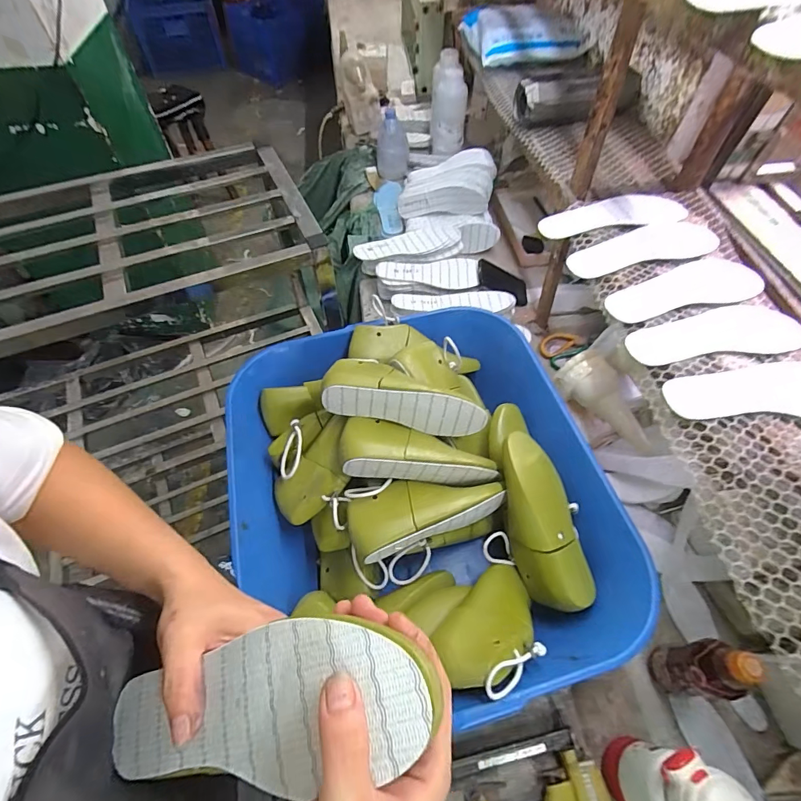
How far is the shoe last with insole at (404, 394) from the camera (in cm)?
62.9
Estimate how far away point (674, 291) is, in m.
0.57
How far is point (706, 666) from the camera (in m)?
0.50
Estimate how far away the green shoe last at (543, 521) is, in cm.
59.6
